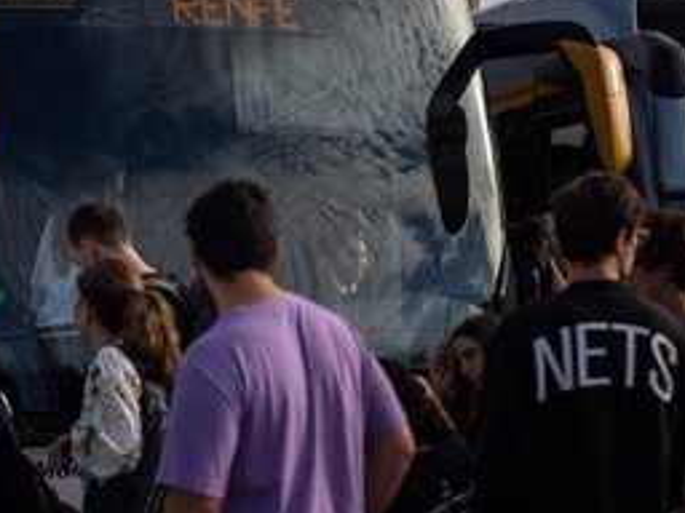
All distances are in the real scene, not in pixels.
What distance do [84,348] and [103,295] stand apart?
2072 millimetres

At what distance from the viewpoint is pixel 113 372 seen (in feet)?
14.7

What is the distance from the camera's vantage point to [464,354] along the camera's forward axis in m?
6.20

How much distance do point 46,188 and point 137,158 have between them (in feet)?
1.50

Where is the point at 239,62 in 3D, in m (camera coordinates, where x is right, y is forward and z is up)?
(-0.49, 7.67, 0.92)

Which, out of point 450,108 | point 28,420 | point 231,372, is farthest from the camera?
point 450,108

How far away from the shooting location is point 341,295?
7326 mm

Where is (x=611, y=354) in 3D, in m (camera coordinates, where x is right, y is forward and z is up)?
(0.65, 4.05, -0.24)

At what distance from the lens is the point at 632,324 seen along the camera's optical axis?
409cm

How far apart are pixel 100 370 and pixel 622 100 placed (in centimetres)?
400

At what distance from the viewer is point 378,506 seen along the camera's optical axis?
416 centimetres

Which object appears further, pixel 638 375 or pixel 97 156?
pixel 97 156

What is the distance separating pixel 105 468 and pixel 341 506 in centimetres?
85

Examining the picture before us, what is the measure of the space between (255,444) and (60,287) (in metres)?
3.31

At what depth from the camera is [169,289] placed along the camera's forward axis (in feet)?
16.1

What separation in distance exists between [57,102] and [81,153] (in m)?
0.27

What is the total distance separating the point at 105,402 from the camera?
4.44 metres

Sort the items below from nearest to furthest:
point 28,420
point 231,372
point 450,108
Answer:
1. point 231,372
2. point 28,420
3. point 450,108

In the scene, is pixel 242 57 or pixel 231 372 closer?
pixel 231 372

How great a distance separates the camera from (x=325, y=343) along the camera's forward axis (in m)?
3.93

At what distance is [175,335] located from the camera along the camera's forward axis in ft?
15.3

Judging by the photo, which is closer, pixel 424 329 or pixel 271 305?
pixel 271 305

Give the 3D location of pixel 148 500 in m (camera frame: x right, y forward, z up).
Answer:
(-0.53, 4.39, -0.67)
